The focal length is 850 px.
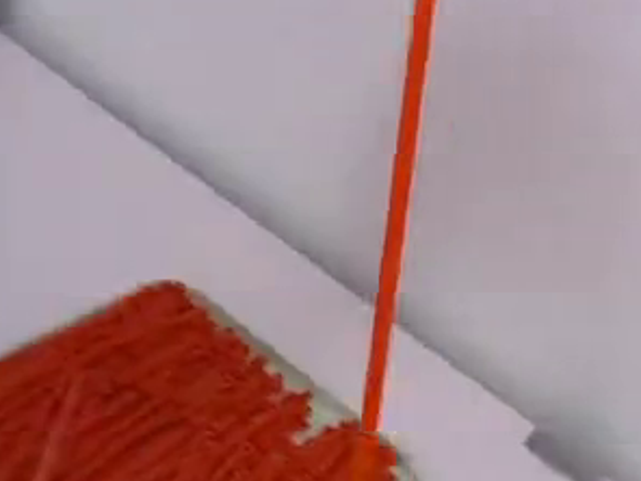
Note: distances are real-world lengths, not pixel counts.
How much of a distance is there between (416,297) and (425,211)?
8.2cm

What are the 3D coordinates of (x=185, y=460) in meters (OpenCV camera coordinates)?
(-0.084, 0.138, 0.542)

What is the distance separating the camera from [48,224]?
703 mm

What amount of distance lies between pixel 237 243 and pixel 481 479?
11.54 inches

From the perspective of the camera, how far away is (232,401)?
59.4cm

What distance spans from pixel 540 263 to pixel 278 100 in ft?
0.906

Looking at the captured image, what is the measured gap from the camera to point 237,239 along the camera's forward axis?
76.4 cm

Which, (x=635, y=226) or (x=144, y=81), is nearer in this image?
(x=635, y=226)

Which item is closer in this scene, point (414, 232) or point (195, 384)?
point (195, 384)

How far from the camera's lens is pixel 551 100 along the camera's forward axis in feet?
2.016

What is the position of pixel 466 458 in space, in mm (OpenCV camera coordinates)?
(110, 163, 632)

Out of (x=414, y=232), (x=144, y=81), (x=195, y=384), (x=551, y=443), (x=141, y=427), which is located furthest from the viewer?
(x=144, y=81)

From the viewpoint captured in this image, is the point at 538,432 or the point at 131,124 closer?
the point at 538,432

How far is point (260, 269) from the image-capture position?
739 millimetres

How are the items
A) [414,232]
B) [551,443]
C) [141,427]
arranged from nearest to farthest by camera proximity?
[141,427], [551,443], [414,232]

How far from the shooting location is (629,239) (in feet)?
2.006

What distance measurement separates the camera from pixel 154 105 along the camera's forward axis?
0.862m

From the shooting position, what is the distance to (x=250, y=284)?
2.357ft

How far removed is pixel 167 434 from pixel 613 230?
34.7 centimetres

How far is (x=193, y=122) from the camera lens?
83.6 cm

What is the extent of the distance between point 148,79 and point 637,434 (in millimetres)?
562

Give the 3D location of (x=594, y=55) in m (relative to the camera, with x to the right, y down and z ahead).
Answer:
(0.193, -0.131, 0.586)

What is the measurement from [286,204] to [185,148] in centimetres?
13.2
